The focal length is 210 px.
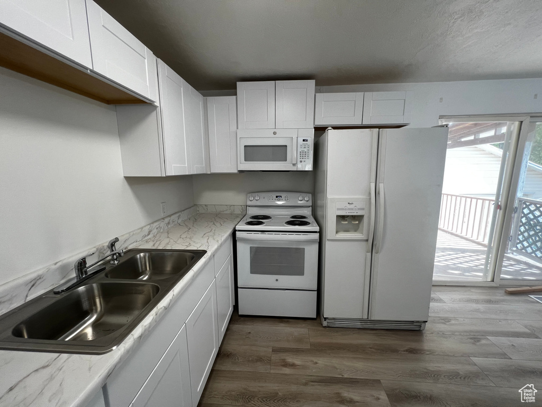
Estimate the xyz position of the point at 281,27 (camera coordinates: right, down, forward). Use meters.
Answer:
(0.07, -1.19, 1.42)

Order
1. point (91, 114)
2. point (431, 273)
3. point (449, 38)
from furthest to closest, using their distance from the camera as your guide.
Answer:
point (431, 273) > point (449, 38) > point (91, 114)

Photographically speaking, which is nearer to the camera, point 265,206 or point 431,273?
point 431,273

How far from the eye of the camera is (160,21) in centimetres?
136

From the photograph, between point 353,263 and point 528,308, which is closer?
point 353,263

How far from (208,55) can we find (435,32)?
1.71 meters

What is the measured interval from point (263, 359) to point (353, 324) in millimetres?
920

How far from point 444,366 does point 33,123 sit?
2960 mm

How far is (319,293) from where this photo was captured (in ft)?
7.21

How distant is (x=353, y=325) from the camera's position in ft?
6.59

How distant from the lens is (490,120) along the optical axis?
7.93 ft

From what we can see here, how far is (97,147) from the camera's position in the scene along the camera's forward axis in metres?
1.28

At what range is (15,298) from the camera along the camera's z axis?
0.86 m

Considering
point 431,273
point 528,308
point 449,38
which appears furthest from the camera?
point 528,308

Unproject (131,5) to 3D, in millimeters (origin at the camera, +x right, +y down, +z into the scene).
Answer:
(-804, -1138, 1208)

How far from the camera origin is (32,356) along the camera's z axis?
62 centimetres

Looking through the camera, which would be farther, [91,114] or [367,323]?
[367,323]

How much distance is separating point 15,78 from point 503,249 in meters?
4.41

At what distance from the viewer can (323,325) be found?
2.02 meters

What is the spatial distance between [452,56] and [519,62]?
0.73 meters

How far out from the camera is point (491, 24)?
142 cm

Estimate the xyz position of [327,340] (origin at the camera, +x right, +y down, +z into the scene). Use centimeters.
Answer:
(50, 121, 186)

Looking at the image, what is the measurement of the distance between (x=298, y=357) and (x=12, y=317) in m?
1.69
